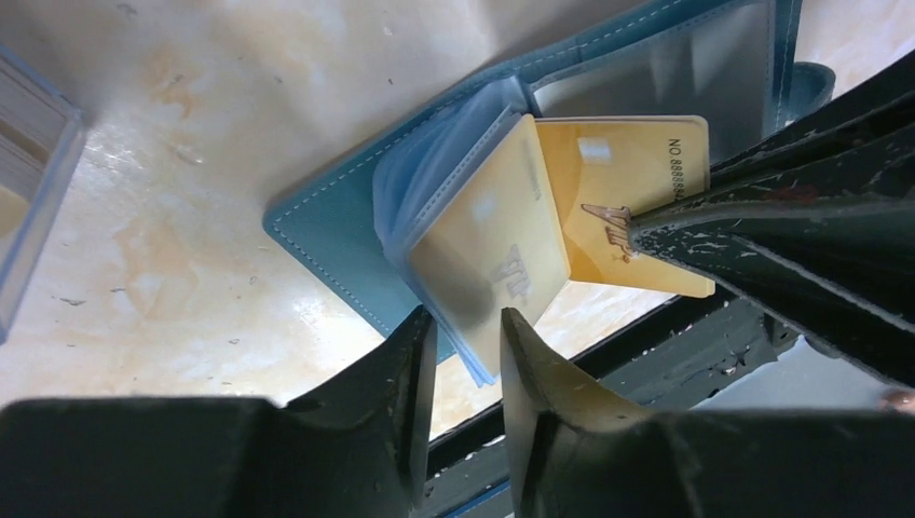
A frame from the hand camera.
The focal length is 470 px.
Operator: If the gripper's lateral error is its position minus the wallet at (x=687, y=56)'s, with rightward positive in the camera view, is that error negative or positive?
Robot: negative
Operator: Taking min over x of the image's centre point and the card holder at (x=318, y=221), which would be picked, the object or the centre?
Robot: the object
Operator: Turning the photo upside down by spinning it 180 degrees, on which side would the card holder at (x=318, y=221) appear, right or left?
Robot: right
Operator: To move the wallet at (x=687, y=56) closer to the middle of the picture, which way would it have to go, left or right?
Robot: left
